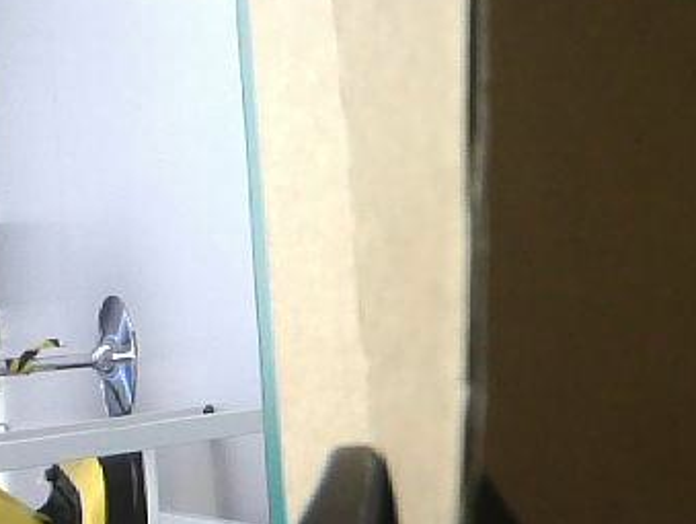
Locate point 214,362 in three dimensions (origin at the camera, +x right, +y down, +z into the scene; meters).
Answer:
(-0.341, 0.258, 2.624)

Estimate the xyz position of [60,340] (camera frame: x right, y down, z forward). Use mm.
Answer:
(-999, 272, 3607)

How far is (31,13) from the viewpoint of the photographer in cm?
376.6

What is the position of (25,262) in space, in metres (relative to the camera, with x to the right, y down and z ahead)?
(-1.214, -0.001, 3.915)

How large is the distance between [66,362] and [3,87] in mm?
1314

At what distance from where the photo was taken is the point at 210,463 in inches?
102.45

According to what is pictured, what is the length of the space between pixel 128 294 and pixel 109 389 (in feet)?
1.083

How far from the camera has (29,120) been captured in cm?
382.2

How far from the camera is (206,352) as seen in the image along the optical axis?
105.04 inches

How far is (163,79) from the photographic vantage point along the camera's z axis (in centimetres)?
285.0

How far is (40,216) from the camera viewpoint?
3763mm

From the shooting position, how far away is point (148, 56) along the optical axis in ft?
9.600

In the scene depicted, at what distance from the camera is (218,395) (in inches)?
102.65

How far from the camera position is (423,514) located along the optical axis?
0.092 meters

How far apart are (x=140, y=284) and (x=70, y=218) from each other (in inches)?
24.66

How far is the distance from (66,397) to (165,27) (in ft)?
4.498
